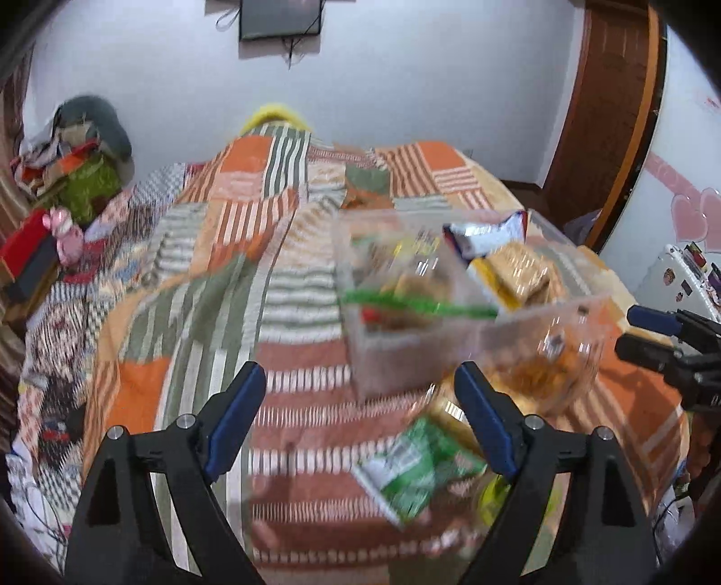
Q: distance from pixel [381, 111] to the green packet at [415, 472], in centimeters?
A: 166.7 centimeters
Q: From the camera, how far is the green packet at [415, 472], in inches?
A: 5.3 inches
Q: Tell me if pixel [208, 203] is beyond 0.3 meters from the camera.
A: Yep
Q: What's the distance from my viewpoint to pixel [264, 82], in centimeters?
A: 105.6 centimeters
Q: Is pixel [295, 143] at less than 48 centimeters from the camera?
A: Nope
